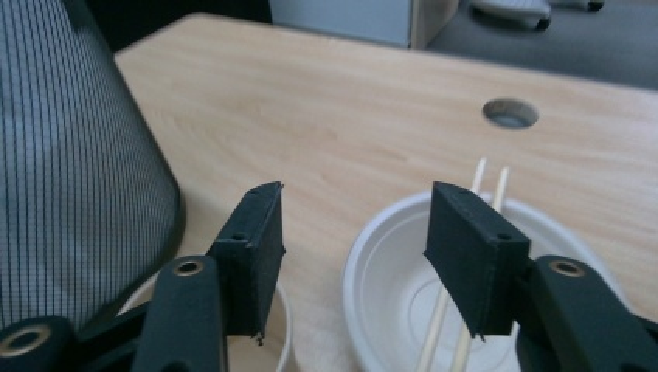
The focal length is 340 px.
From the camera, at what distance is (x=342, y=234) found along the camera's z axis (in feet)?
0.84

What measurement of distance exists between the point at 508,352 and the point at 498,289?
15.0 centimetres

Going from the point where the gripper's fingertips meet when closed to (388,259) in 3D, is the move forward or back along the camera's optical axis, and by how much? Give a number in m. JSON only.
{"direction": "forward", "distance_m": 0.092}

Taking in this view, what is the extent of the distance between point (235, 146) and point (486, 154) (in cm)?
23.9

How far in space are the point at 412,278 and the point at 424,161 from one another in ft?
0.39

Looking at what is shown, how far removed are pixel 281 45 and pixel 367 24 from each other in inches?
49.17

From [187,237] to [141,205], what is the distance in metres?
0.05

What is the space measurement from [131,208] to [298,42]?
1.182 ft

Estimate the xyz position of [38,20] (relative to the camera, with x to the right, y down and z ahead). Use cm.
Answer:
(-14.2, -8.1, 16.5)

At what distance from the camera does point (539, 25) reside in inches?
64.91

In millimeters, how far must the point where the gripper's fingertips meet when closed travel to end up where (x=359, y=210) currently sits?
160

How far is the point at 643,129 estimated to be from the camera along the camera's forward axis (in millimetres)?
296

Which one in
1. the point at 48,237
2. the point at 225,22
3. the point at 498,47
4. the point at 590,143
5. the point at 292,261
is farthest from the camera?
the point at 498,47

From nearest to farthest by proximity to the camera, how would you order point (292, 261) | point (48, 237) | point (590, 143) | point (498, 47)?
point (48, 237) → point (292, 261) → point (590, 143) → point (498, 47)

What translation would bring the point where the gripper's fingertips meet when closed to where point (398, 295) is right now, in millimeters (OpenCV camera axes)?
(35, 62, 98)

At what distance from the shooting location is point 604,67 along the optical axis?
1386 millimetres

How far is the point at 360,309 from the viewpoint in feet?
0.57

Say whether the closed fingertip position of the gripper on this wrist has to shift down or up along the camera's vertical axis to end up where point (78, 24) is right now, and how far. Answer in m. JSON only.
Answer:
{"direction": "up", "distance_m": 0.097}

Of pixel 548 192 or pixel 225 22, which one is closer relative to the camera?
pixel 548 192

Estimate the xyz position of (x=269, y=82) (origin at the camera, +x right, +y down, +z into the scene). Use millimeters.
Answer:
(-74, -129, 422)

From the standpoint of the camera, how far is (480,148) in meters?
0.30

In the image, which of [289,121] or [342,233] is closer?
[342,233]

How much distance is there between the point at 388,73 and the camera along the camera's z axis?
40.5 centimetres

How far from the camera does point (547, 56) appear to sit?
1484 mm

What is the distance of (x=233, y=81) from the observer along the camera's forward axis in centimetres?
43.4

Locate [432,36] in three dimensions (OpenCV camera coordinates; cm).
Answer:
(52.1, -75.0, 168.6)

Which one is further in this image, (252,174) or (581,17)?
(581,17)
